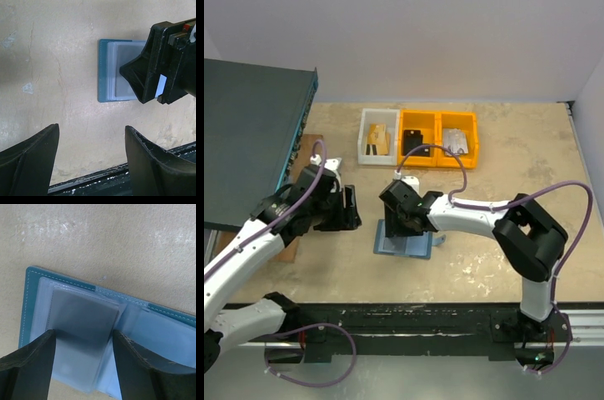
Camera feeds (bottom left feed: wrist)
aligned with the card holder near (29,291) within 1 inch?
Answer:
No
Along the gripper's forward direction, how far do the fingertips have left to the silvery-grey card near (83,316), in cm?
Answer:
0.8 centimeters
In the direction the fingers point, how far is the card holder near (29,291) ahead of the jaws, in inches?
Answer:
1.1 inches
